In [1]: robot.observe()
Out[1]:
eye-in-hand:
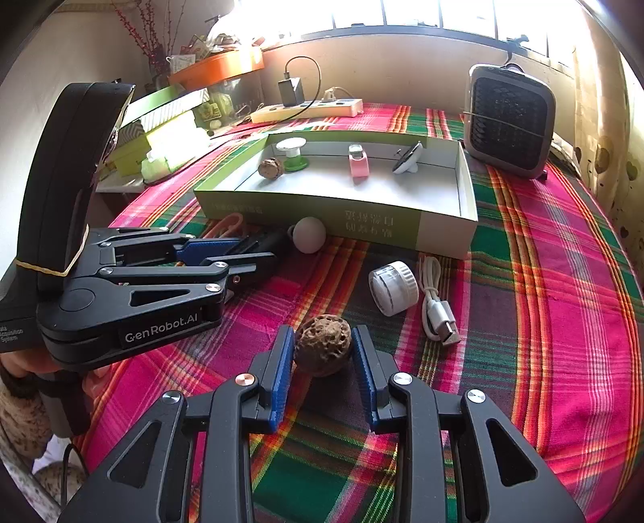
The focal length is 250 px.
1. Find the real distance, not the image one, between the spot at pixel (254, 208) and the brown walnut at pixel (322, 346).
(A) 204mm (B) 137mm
B
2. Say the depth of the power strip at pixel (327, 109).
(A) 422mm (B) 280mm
A
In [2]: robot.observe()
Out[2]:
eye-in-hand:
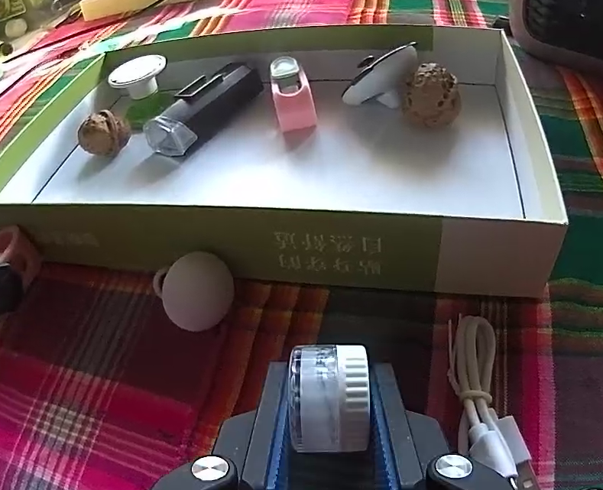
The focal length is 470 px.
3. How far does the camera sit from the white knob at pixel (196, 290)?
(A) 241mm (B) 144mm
B
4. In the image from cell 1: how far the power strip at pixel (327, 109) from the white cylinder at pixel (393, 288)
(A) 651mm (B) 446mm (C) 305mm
B
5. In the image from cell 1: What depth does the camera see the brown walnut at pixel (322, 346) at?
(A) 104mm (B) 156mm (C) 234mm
A
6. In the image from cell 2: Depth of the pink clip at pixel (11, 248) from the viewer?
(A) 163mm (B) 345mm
A
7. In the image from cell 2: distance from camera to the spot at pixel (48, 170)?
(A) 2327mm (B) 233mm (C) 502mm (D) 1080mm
B
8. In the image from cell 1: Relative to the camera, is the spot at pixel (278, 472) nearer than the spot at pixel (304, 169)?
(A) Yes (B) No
A
